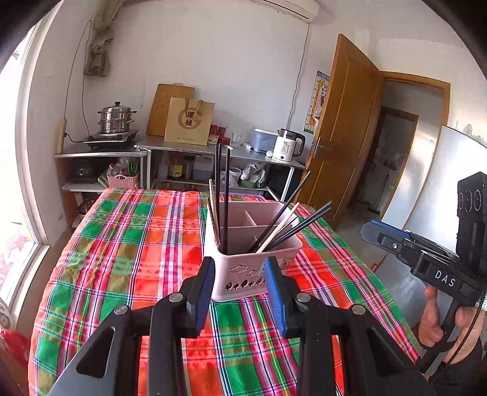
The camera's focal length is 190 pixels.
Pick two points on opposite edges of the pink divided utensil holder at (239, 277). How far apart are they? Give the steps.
Actual size ≈ 17.1 cm
Edge pixels: (245, 201), (260, 293)
Size in pixels = √((260 − 245)² + (293 − 201)²) = 93 px
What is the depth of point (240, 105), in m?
1.405
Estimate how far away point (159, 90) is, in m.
1.140
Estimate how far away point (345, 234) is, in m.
2.171
